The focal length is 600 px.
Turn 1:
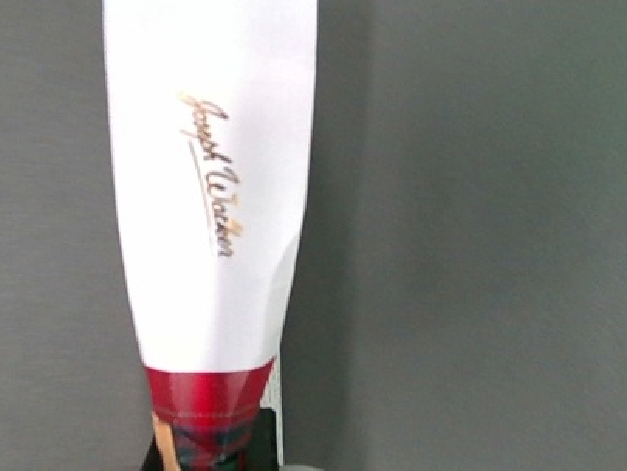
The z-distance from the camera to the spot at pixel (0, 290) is 0.182 metres.
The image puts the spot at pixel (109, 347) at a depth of 0.190 metres.
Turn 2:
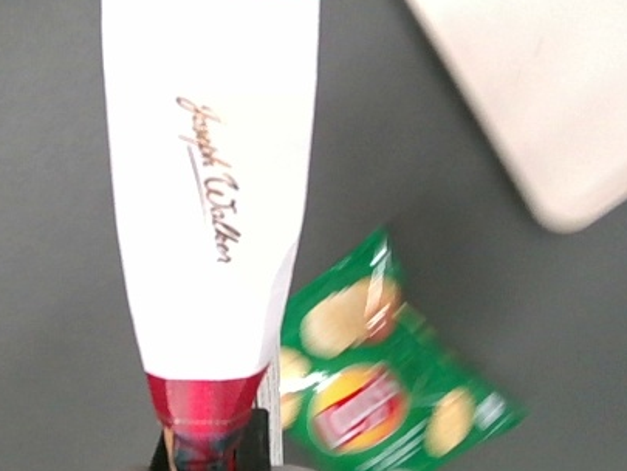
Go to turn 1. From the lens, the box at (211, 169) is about 0.108 metres away.
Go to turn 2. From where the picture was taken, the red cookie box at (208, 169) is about 0.108 metres away.
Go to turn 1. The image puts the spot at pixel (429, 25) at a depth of 0.201 metres.
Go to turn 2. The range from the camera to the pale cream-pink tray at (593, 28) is 0.457 metres.
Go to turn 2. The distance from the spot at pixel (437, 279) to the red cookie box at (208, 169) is 0.395 metres.
